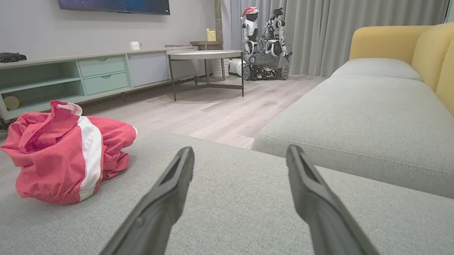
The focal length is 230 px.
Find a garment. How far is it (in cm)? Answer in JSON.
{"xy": [63, 145], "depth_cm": 33.9}
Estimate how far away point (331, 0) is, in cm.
318.9
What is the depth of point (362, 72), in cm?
150.3
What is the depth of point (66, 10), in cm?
192.3
